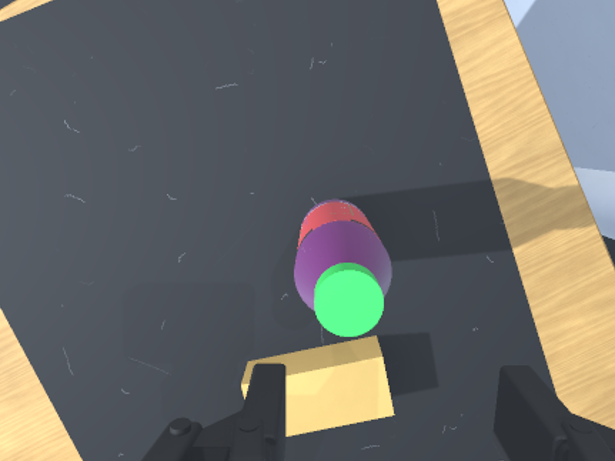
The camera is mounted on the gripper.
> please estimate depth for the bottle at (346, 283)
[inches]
8.2 in.
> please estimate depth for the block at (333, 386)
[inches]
13.7 in.
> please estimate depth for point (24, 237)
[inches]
14.5 in.
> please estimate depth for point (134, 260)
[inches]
14.6 in.
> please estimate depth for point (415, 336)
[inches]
14.9 in.
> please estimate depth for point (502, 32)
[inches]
13.2 in.
